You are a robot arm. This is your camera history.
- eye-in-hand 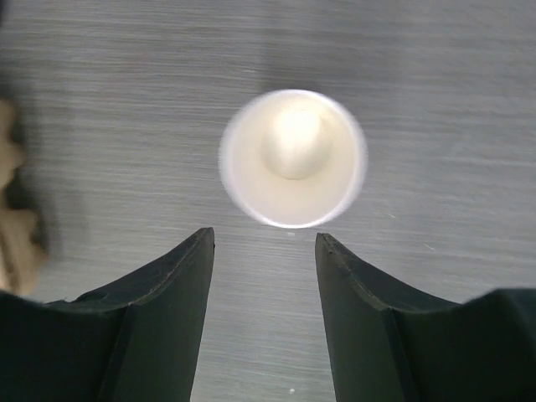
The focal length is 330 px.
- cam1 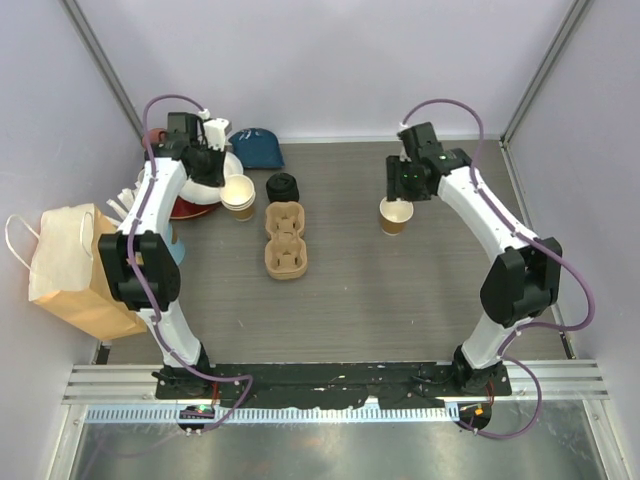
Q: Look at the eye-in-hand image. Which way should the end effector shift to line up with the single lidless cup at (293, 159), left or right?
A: Right for the single lidless cup at (293, 159).
